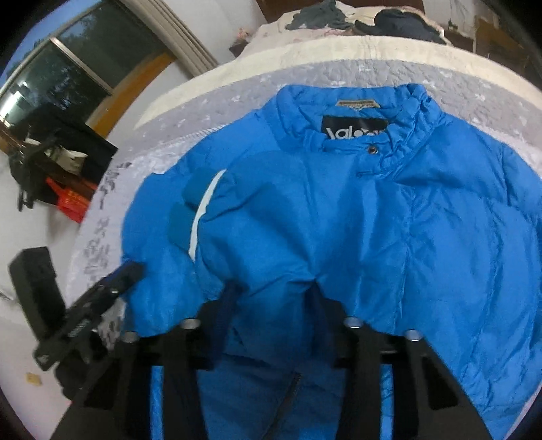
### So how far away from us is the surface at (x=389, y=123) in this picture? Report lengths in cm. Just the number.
15.2

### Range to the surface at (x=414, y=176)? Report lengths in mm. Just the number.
126

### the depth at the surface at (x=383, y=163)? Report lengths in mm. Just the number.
142

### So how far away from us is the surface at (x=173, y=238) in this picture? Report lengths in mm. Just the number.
172

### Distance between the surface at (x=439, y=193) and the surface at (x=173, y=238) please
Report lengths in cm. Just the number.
22.0

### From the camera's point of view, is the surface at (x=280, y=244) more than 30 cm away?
No

